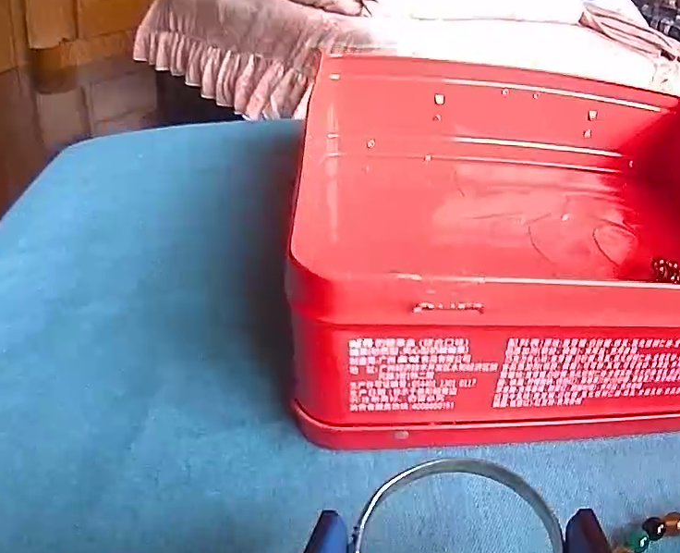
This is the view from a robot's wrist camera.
**Question:** Does the point at column 158, row 119 or the point at column 638, row 288 sit farther from the camera?
**Answer:** The point at column 158, row 119

**Question:** The point at column 426, row 153 is how far from the camera, in inches?
**Answer:** 14.0 inches

**Question:** Give the depth of the point at column 33, row 30 relative to the camera. Use inches.
**Answer:** 110.1 inches

**Question:** Along the viewing direction, how far away is the point at column 599, row 406, in inches?
**Answer:** 6.6 inches

**Question:** Say the depth of the point at column 587, row 35. Use inches.
**Answer:** 47.3 inches

**Question:** What's the range from the camera to the point at column 290, row 376, in inches?
**Answer:** 8.1 inches

